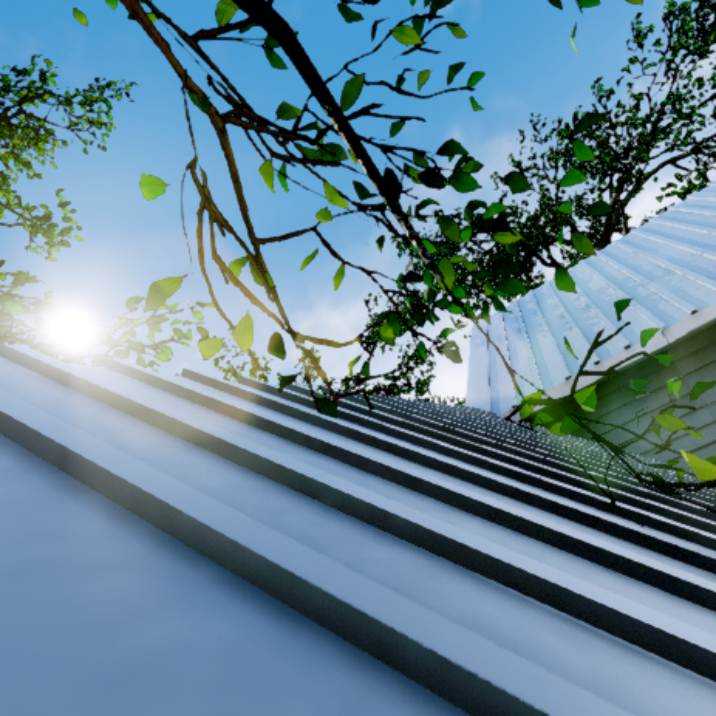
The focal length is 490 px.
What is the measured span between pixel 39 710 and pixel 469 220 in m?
2.37

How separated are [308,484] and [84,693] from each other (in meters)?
0.83

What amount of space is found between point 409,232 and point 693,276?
7804mm

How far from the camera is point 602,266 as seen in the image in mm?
11154

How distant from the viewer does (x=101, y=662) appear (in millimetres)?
576

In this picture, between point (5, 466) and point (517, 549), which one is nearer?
point (5, 466)

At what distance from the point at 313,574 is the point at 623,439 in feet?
25.7

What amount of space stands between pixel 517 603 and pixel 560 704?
1.30 feet

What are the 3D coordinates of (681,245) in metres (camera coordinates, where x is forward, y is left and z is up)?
(9.01, -6.21, 2.17)

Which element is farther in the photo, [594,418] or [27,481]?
[594,418]

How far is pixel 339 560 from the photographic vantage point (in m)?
0.99

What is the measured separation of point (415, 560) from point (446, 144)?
175cm

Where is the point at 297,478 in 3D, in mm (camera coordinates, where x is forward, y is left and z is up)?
(1369, 158, -327)

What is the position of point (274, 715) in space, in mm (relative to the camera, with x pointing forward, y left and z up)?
(555, 89, -390)

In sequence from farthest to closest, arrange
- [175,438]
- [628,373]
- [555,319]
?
[555,319]
[628,373]
[175,438]

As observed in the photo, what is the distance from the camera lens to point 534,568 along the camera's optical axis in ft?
3.53

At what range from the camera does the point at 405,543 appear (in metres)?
1.18

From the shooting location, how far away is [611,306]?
870 centimetres

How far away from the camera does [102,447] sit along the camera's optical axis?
116 centimetres

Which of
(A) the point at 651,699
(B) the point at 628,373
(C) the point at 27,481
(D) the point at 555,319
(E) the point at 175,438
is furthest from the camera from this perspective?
(D) the point at 555,319

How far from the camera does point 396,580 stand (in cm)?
96

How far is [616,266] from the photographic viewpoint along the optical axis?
10.4 metres

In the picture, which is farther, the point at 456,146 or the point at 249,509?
the point at 456,146
